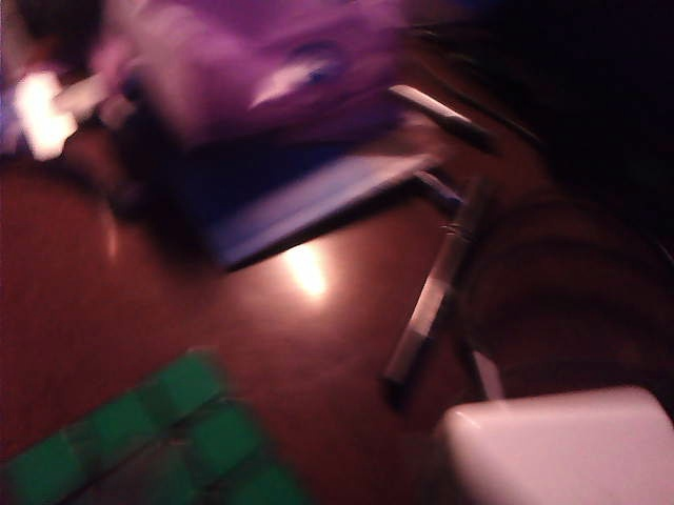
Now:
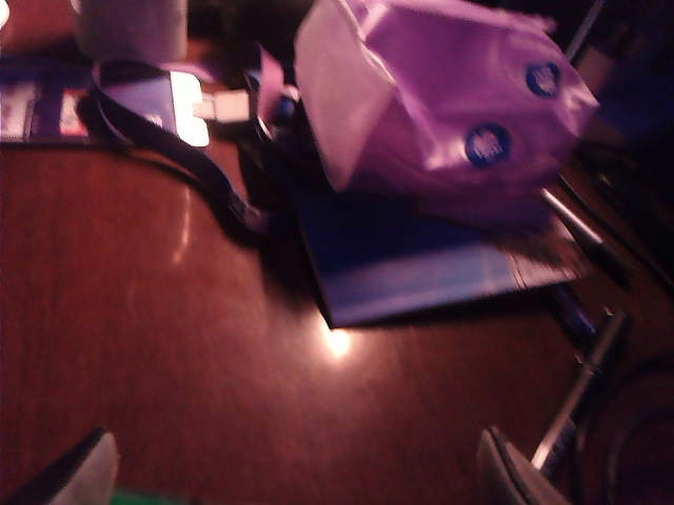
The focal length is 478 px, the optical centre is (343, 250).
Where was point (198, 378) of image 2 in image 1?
[109, 345]
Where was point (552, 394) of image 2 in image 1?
[429, 265]
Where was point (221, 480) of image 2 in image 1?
hidden
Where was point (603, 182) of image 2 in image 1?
[466, 61]
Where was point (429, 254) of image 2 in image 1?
[299, 178]
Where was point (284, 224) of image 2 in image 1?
[160, 191]
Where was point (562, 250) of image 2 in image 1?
[424, 138]
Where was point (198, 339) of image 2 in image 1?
[102, 314]
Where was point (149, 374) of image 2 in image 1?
[64, 355]
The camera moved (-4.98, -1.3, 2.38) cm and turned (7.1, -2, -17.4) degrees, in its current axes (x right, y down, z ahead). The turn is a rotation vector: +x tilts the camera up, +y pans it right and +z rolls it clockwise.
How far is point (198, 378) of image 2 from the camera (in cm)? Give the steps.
In image 1: (109, 345)
Lens distortion: small
Corrected for the turn = (109, 345) rotated by (-7.1, 2, 17.4) degrees = (97, 332)
Parallax in x = 97 - 198 = -101 px
Pixels from centre = 97 - 343 = -246 px
Depth = (focal length * move right - pixels from centre * move ahead) / parallax = (478 * (-4.98) - (-246) * 2.38) / (-101) = (-2380.44 - (-585.48)) / (-101) = -1794.96 / (-101) = 17.8 cm
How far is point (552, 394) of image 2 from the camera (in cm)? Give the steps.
In image 1: (429, 265)
Lens distortion: small
Corrected for the turn = (429, 265) rotated by (-7.1, 2, 17.4) degrees = (430, 353)
Parallax in x = 430 - 552 = -122 px
Pixels from centre = 430 - 343 = 87 px
Depth = (focal length * move right - pixels from centre * move ahead) / parallax = (478 * (-4.98) - 87 * 2.38) / (-122) = (-2380.44 - 207.06) / (-122) = -2587.5 / (-122) = 21.2 cm
